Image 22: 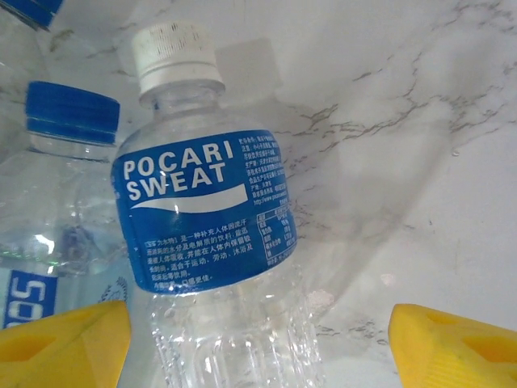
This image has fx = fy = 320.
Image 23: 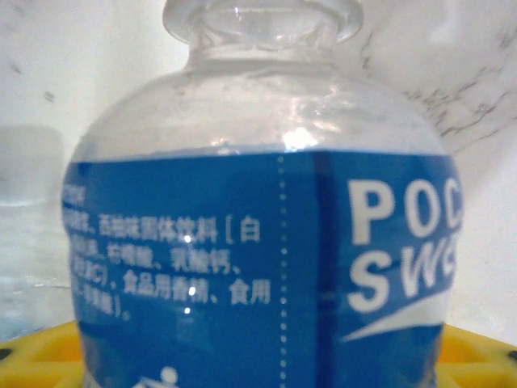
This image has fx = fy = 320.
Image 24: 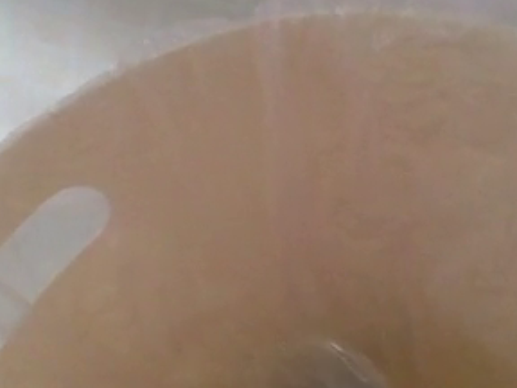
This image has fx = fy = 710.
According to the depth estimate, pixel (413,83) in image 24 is 0.210 m from the camera.
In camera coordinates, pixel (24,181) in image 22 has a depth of 0.116 m.
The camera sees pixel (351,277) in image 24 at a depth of 0.317 m.
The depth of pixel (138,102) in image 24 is 0.235 m.
